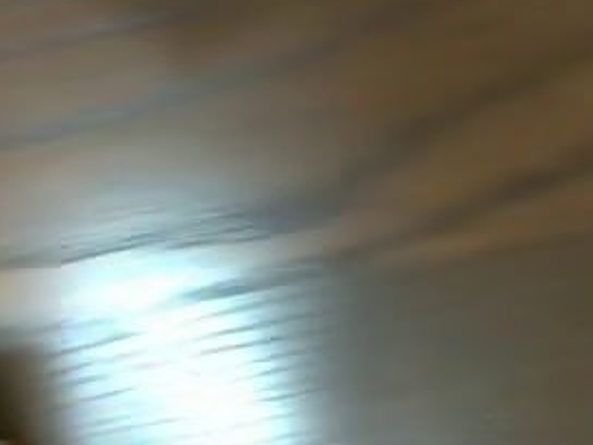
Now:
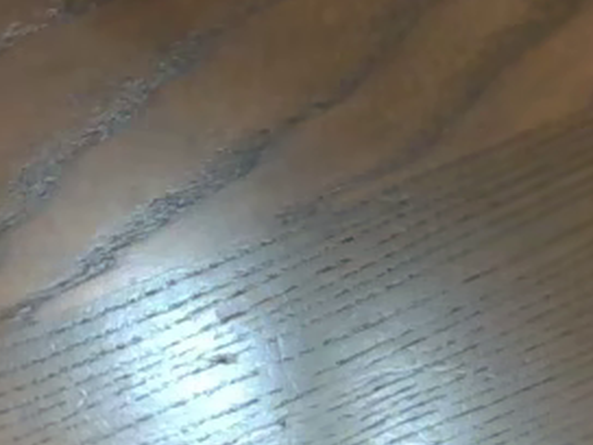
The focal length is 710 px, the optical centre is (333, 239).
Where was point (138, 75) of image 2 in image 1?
[544, 48]
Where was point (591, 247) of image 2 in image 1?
out of view
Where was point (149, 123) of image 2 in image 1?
[535, 95]
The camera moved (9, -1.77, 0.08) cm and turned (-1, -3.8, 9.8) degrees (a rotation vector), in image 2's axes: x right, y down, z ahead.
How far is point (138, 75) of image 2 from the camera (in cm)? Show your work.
In image 1: (544, 48)
Lens distortion: small
With the camera's turn undone = (544, 48) rotated by (1, 3.8, -9.8) degrees = (559, -8)
Shift in x = 559 - 138 = 421 px
Pixels from centre = 559 - 333 = 226 px
Depth = (focal length · move right - pixels from centre · move ahead) / shift = (710 · 9 - 226 · 0.08) / 421 = (6390 - 18.08) / 421 = 6371.92 / 421 = 15.1 cm
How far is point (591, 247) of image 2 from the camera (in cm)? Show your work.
In image 1: out of view, so can't triangulate
Depth by eye ≈ 17.6 cm
